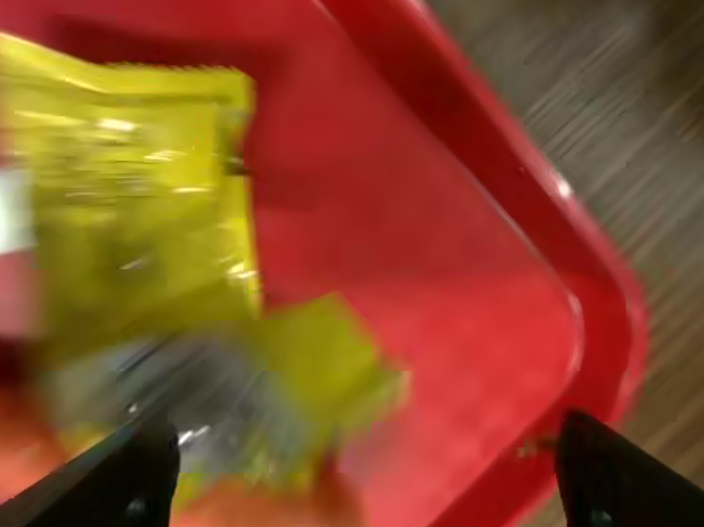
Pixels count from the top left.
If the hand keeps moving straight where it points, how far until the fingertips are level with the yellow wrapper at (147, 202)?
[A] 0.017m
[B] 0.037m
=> [B] 0.037m
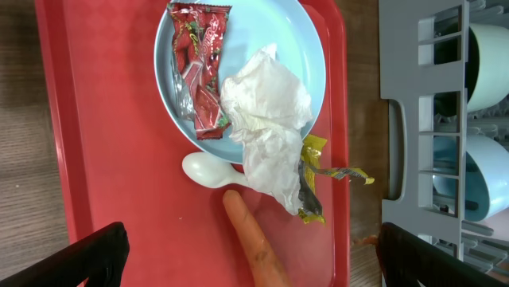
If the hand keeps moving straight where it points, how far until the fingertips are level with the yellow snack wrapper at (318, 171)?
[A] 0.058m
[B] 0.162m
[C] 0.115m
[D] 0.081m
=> [B] 0.162m
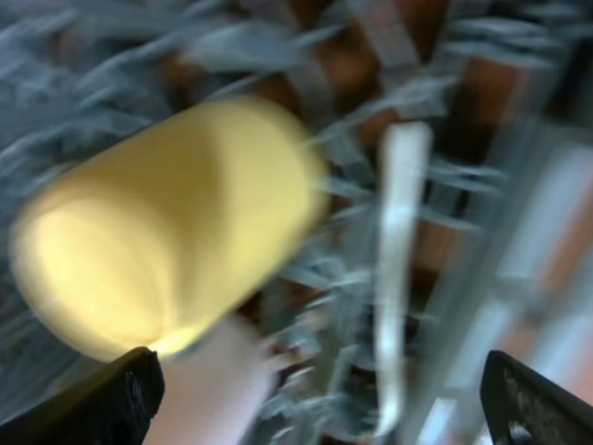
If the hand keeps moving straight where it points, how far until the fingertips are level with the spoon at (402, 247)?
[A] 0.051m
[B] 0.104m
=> [B] 0.104m
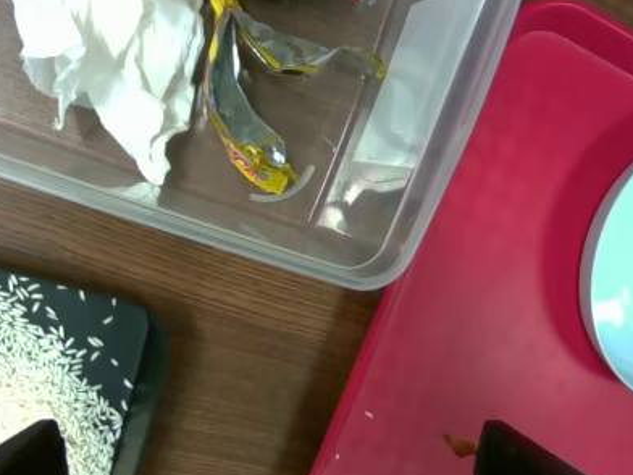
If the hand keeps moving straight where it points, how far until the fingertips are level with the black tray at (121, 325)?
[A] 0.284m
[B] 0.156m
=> [B] 0.156m
